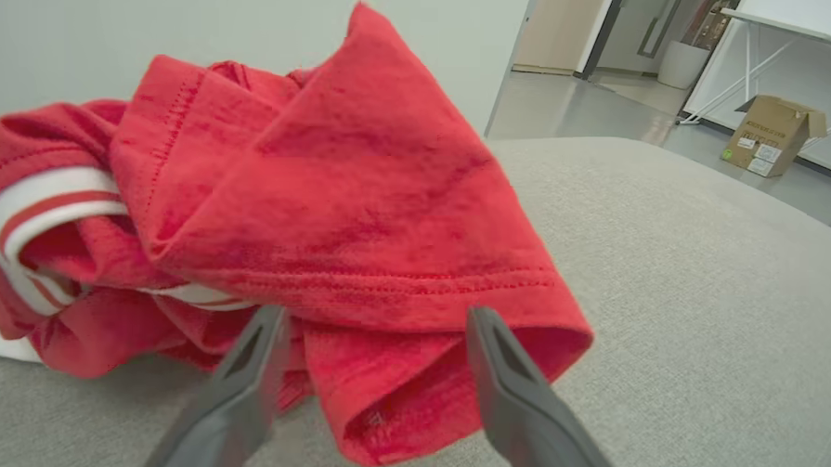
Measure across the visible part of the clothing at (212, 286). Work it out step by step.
Physical size ≈ 18.7 cm
Edge pixels: (38, 354), (502, 174)
Size in pixels = √((502 − 38)² + (354 − 174)²) = 498 px
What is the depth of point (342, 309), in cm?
14.0
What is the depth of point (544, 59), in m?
3.236
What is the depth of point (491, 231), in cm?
14.3
